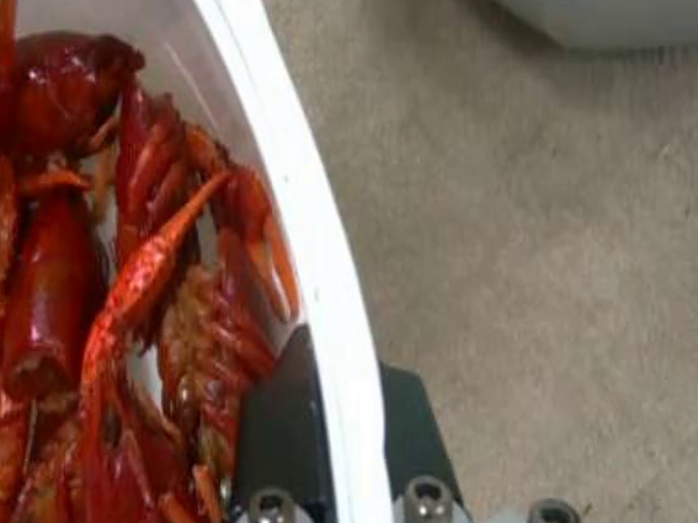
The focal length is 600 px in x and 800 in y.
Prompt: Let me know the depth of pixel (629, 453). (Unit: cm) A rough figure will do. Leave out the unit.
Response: 68

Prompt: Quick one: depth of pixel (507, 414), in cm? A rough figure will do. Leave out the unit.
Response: 71

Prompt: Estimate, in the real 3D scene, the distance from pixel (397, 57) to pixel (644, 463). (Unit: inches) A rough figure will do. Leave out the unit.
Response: 17

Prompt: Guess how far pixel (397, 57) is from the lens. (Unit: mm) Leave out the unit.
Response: 751

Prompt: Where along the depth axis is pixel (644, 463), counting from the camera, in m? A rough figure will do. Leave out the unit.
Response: 0.67

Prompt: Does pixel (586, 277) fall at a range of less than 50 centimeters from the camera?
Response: No.

